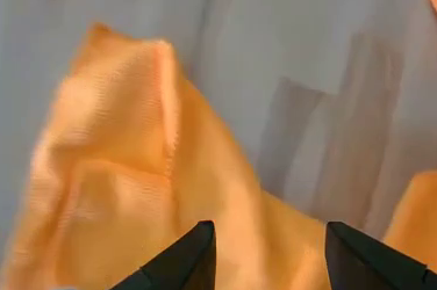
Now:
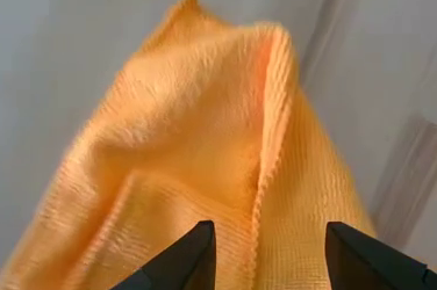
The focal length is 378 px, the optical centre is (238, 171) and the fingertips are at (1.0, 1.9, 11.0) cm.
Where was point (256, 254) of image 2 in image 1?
[175, 201]
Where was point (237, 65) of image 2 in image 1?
[138, 73]
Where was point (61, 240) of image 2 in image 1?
[42, 216]
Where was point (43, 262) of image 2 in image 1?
[34, 233]
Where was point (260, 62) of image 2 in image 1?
[154, 68]
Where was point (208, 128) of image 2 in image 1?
[127, 121]
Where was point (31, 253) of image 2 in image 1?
[25, 228]
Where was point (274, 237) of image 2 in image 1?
[185, 187]
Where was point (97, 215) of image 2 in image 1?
[61, 195]
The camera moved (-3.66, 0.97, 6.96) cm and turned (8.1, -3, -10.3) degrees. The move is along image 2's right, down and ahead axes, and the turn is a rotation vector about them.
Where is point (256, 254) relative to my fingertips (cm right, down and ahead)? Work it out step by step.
Match in image 1: (175, 201)
Lens distortion: small
With the camera's turn undone = (175, 201) rotated by (-8.1, 3, 10.3) degrees = (185, 245)
Disparity in x = 185 - 256 = -71 px
Pixels from centre = 185 - 238 = -53 px
Depth = (focal length * move right - pixels from centre * move ahead) / disparity = (378 * (-3.66) - (-53) * 6.96) / (-71) = (-1383.48 - (-368.88)) / (-71) = -1014.6 / (-71) = 14.3 cm
Right of the camera = (x - centre x) * depth / focal length = (256 - 238) * 14.3 / 378 = 0.7 cm
Down from the camera = (y - centre y) * depth / focal length = (254 - 171) * 14.3 / 378 = 3.1 cm
From the fingertips = (right, down, depth) - fingertips = (0.7, 3.1, 14.3) - (1.0, 1.9, 11.0) = (-0.3, 1.2, 3.3) cm
Between the fingers? no
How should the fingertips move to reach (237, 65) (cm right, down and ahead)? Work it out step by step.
Match in image 1: (138, 73)
Lens distortion: small
With the camera's turn undone = (138, 73) rotated by (-8.1, 3, 10.3) degrees = (175, 115)
Disparity in x = 175 - 237 = -62 px
Pixels from centre = 175 - 238 = -63 px
Depth = (focal length * move right - pixels from centre * move ahead) / disparity = (378 * (-3.66) - (-63) * 6.96) / (-62) = (-1383.48 - (-438.48)) / (-62) = -945 / (-62) = 15.2 cm
Right of the camera = (x - centre x) * depth / focal length = (237 - 238) * 15.2 / 378 = 0.0 cm
Down from the camera = (y - centre y) * depth / focal length = (65 - 171) * 15.2 / 378 = -4.3 cm
From the fingertips = (right, down, depth) - fingertips = (0.0, -4.3, 15.2) - (1.0, 1.9, 11.0) = (-1.0, -6.2, 4.2) cm
Between the fingers? no
